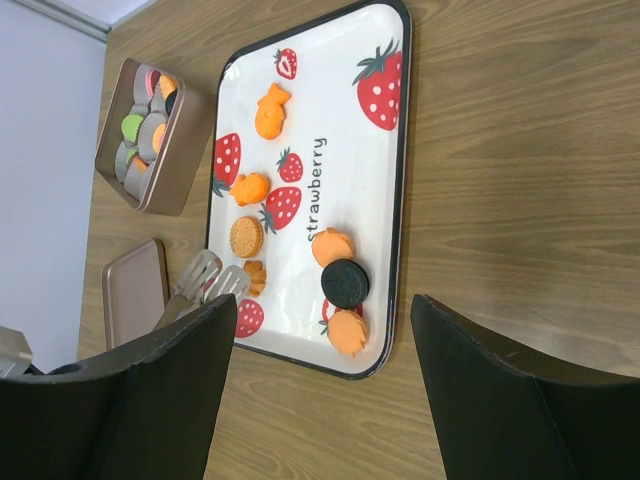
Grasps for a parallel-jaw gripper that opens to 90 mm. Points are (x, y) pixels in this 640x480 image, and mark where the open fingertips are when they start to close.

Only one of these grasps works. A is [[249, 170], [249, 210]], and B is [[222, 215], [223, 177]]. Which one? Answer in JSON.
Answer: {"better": "A", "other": "misses"}

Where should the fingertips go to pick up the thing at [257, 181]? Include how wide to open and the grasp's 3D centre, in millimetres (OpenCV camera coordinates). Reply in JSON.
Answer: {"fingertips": [[234, 212], [270, 162]], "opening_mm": 79, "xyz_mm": [-85, -64, 457]}

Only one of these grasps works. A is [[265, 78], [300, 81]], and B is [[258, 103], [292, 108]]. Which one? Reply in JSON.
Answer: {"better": "B", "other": "slips"}

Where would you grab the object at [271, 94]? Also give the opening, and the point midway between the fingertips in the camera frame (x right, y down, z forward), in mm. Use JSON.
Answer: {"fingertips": [[265, 145], [281, 79]], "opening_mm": 75, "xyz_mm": [-58, -148, 444]}

